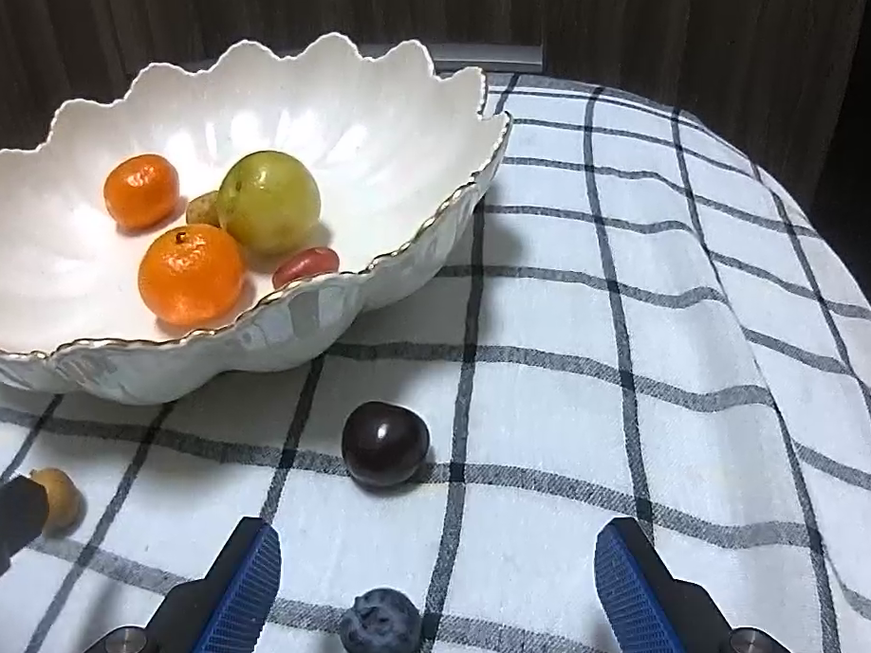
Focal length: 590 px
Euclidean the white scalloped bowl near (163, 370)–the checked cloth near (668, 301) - 19.7 cm
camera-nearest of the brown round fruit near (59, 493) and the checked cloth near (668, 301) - The brown round fruit
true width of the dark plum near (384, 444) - 2.8 cm
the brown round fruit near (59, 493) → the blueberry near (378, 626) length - 12.3 cm
